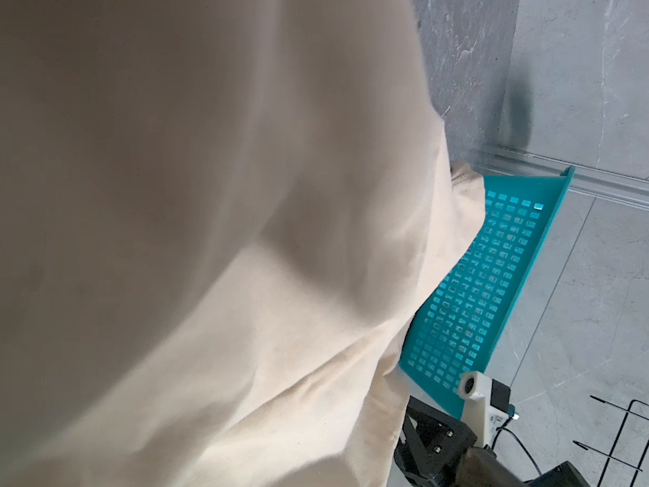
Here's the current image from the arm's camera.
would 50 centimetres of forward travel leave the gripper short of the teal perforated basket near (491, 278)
No.

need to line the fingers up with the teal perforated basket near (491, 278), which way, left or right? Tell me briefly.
In this image, the teal perforated basket near (491, 278) sits on the gripper's right.

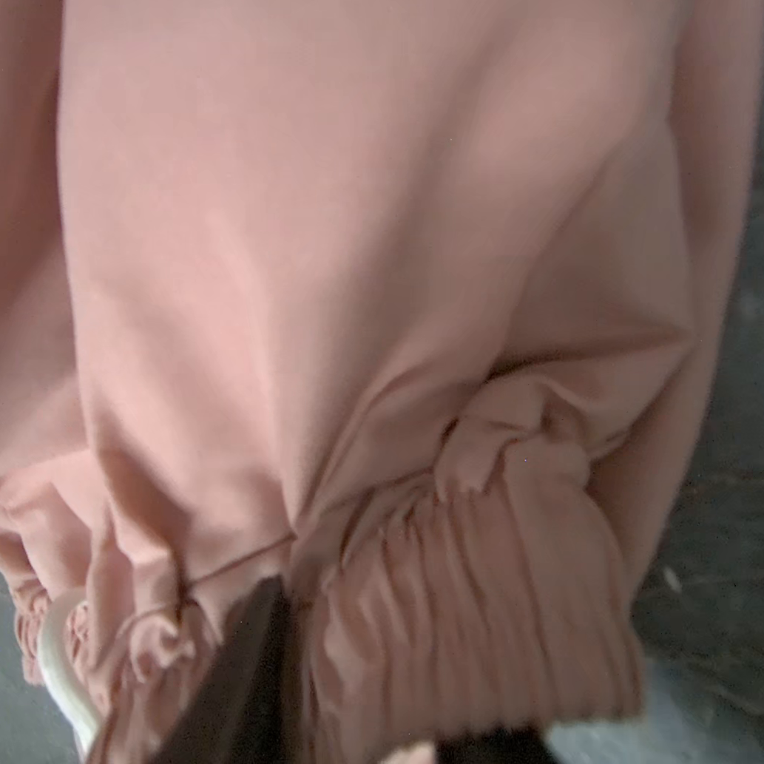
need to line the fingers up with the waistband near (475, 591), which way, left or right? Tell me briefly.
In this image, the waistband near (475, 591) sits on the gripper's right.

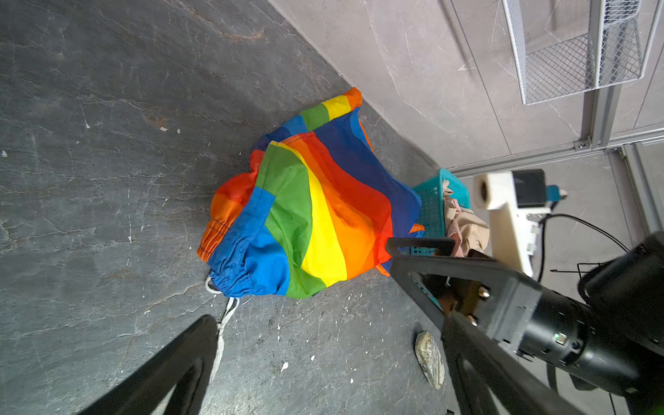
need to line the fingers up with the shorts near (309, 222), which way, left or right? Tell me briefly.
In this image, the shorts near (309, 222) sits on the gripper's left.

